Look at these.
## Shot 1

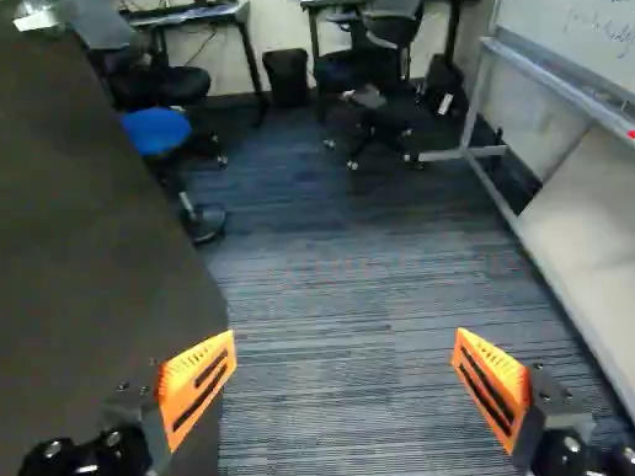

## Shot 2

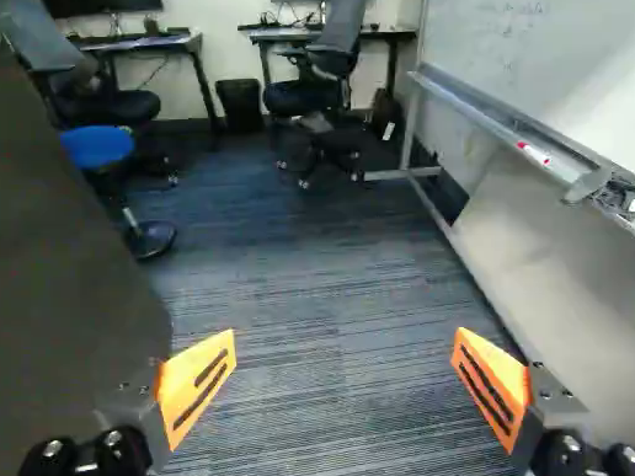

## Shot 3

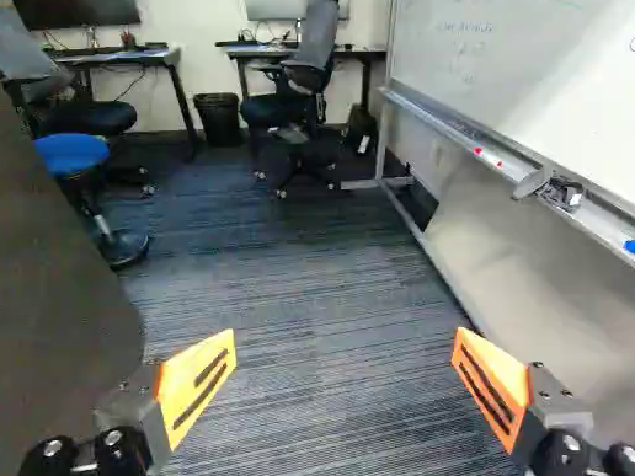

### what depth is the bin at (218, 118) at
2.86 m

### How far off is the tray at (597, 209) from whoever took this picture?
0.61 m

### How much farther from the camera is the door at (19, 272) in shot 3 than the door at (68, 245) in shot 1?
0.14 m

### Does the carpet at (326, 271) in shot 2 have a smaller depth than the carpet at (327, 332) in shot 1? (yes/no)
no

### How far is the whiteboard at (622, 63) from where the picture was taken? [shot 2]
0.60 m

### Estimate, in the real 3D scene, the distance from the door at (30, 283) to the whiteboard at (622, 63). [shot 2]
1.26 m

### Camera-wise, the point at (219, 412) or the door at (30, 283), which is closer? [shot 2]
the door at (30, 283)

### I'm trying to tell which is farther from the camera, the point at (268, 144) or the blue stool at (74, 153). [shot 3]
the point at (268, 144)

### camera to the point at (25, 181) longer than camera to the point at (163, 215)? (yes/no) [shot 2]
no

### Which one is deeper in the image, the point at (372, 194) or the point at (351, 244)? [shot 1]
the point at (372, 194)

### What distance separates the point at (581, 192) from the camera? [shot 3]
0.63 m

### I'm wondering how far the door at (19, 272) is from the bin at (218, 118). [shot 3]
2.51 m

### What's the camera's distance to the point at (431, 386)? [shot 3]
0.97 m

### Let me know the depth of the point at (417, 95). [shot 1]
2.78 m

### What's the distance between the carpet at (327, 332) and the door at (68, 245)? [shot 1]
0.85 m

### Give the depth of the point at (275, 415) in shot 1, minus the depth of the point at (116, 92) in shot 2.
-1.17 m

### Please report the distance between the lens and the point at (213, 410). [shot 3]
0.94 m

